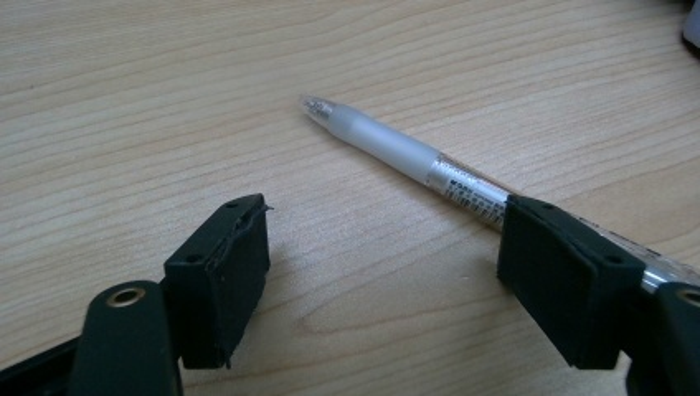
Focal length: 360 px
In camera coordinates, the spot at <326, 320> has a depth of 101 mm.
Looking through the camera, the pen at <405, 152> is about 118 mm away.
The spot at <294, 223> is at a depth of 115 mm.
